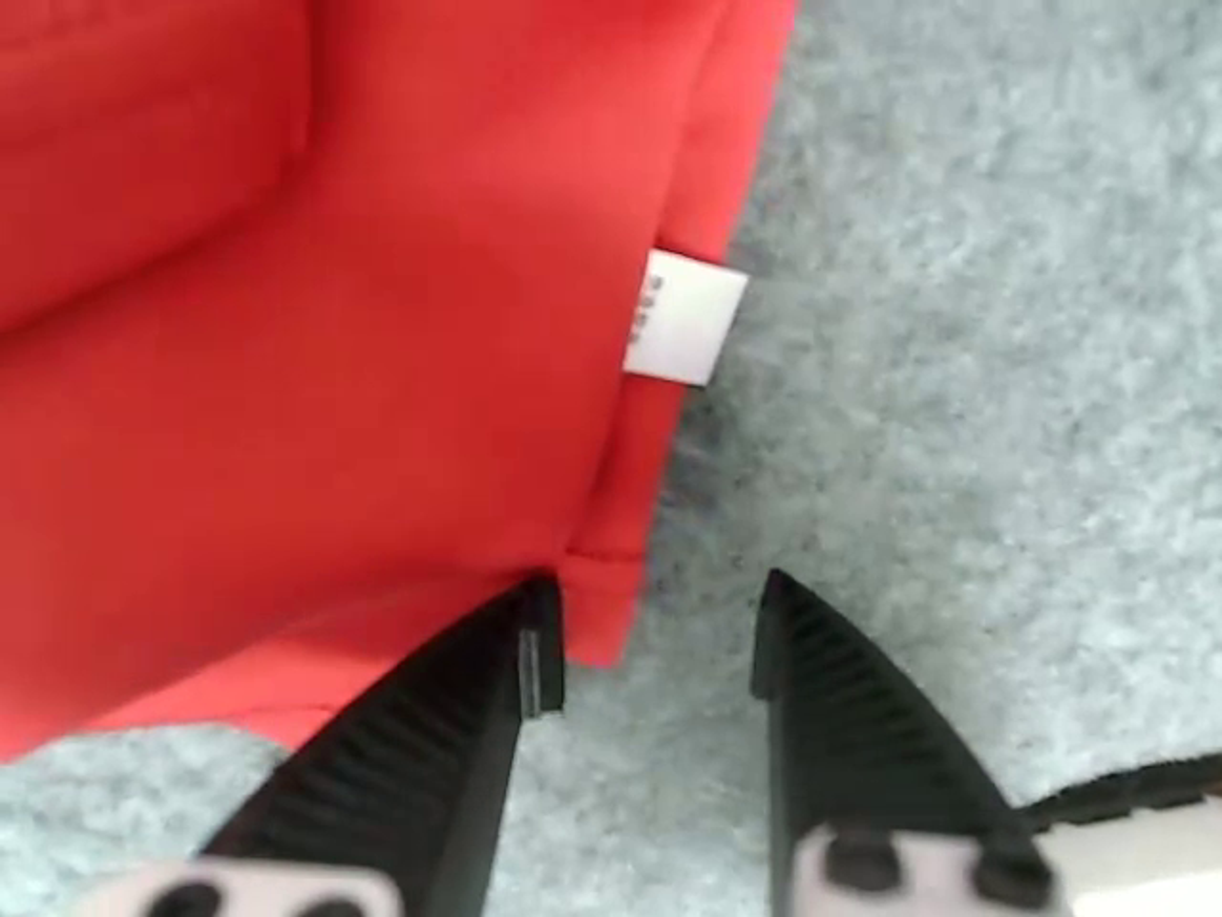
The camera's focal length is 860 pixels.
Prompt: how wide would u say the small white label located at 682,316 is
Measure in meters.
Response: 0.012 meters

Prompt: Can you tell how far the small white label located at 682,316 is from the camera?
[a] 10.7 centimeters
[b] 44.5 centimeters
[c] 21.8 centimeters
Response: [a]

